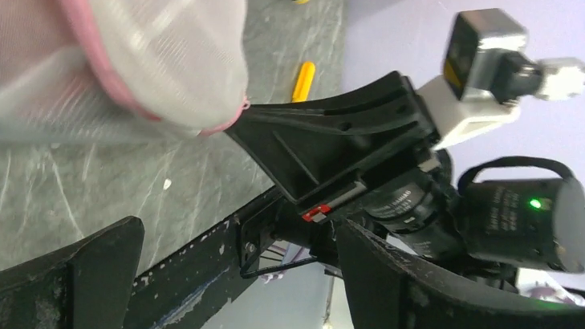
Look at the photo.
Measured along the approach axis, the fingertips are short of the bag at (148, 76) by 2.4 centimeters.
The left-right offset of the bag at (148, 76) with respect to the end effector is 3.1 centimeters left.
